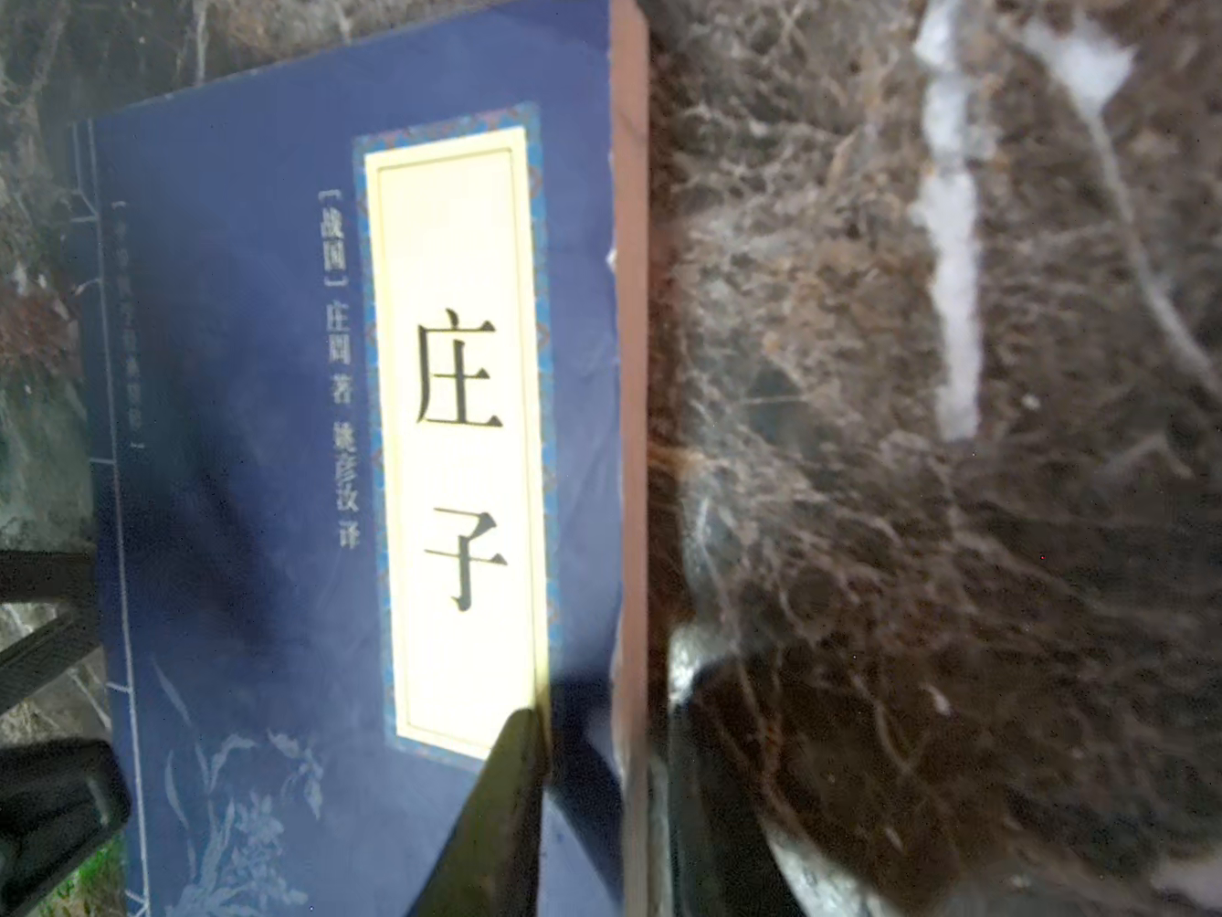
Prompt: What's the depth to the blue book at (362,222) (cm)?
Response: 9.8 centimetres or so.

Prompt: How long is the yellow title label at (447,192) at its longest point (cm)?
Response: Maybe 8.9 centimetres.

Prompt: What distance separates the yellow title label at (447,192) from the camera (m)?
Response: The yellow title label at (447,192) sits about 0.091 metres away.

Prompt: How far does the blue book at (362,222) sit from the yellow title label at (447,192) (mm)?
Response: I'd say 17 millimetres.

